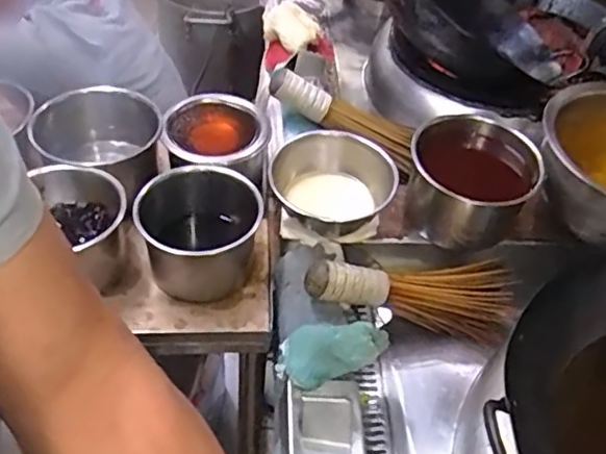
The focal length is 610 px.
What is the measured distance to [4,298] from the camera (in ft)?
0.987

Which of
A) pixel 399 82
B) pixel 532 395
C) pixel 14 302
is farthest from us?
pixel 399 82

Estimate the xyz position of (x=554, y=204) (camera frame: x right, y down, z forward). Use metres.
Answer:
(0.365, -0.032, 0.886)

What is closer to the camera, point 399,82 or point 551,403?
point 551,403

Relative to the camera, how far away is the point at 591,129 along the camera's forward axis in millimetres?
947

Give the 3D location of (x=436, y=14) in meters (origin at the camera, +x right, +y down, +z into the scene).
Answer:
(0.211, -0.336, 0.963)

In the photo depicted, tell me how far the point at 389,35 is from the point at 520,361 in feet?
2.501

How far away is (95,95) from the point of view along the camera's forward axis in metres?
0.915

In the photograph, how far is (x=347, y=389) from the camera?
67.9 centimetres

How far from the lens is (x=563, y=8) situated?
1.259 metres

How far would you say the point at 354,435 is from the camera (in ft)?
2.117

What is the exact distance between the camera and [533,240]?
0.886m

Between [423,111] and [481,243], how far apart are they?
0.316m

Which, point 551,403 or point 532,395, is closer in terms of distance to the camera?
point 532,395

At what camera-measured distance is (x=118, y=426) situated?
1.165 ft

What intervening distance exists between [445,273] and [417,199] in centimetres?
14.8

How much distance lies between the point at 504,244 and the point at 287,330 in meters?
0.350

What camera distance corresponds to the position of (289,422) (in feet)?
2.146

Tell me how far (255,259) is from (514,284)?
356mm

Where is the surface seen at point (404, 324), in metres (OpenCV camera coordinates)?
(0.134, 0.129, 0.808)

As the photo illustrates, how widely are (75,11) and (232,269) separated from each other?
607 millimetres

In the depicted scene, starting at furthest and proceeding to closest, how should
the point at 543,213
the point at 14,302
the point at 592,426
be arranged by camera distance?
the point at 543,213 > the point at 592,426 > the point at 14,302
